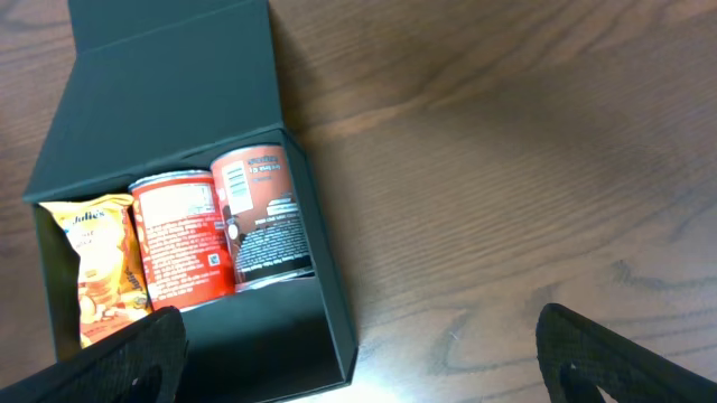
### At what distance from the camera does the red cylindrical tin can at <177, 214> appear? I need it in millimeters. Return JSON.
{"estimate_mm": 267}

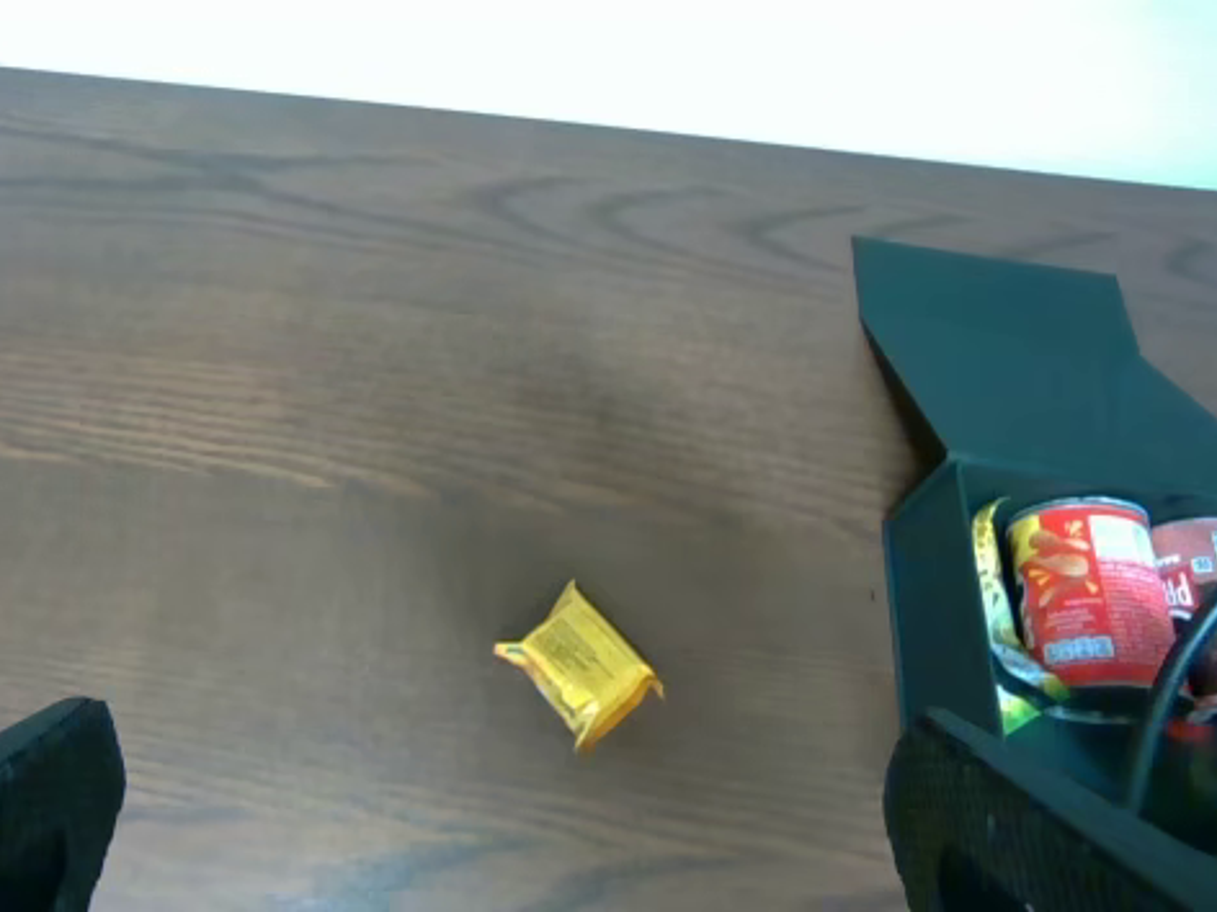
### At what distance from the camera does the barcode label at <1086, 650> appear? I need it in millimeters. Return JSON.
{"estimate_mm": 407}

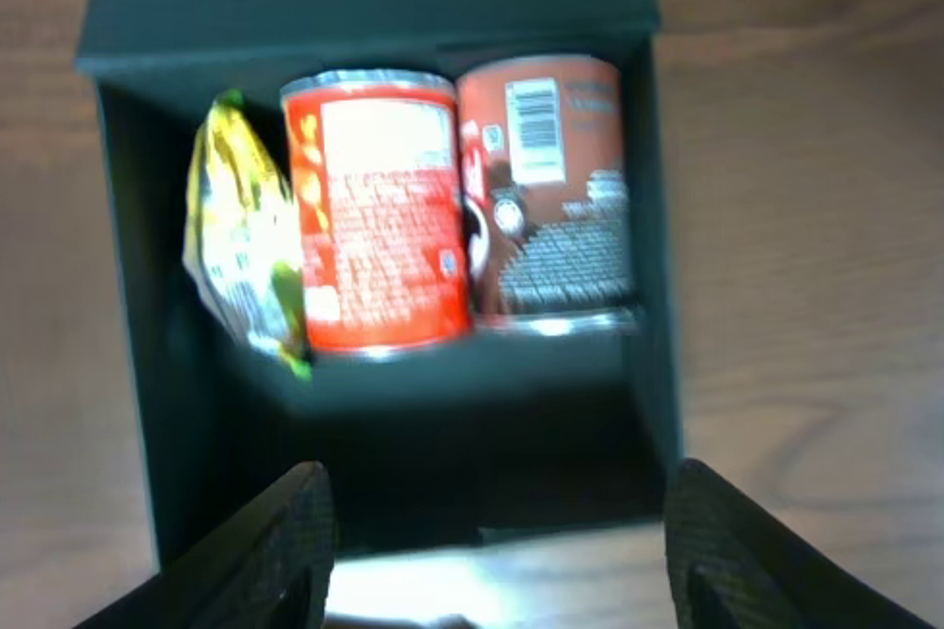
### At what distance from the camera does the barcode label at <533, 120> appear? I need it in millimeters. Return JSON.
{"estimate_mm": 233}

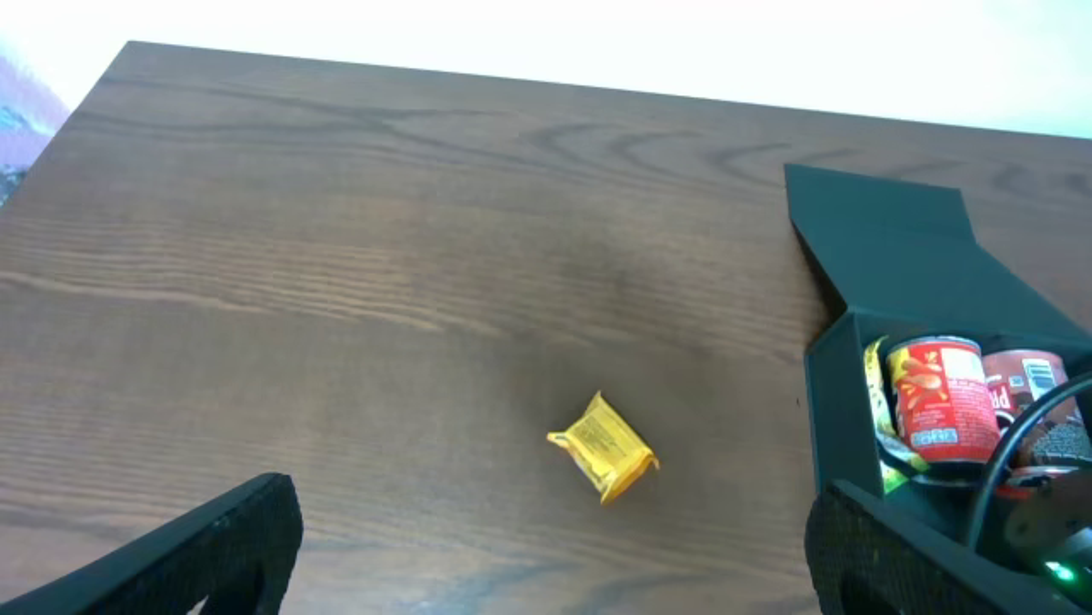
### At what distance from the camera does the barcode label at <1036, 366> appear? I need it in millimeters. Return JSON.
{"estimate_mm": 433}

